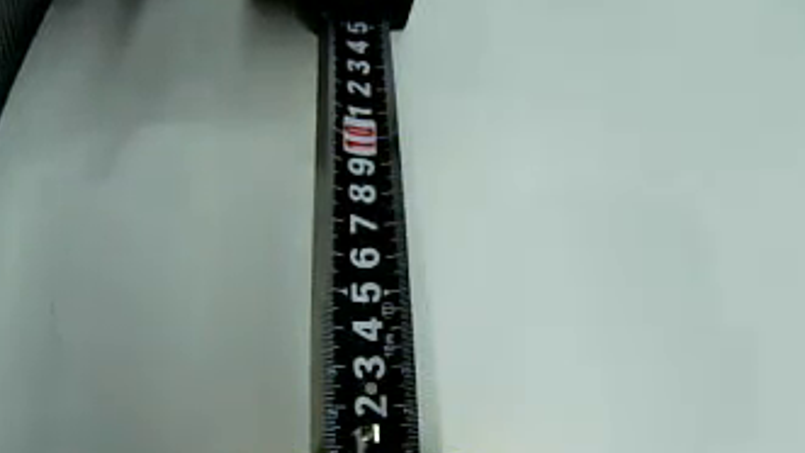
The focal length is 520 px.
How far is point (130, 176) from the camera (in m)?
0.17
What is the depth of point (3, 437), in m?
0.13
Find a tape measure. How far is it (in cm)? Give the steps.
Location: (361, 249)
Edges: (316, 258), (406, 253)
Span in the image = sqrt((406 - 316)^2 + (258 - 253)^2) = 90 px
Physical span: about 2.3 cm
Depth = focal length * physical span / span in the image = 520 * 2.3 / 90 = 13.3 cm
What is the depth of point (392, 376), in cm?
11.5
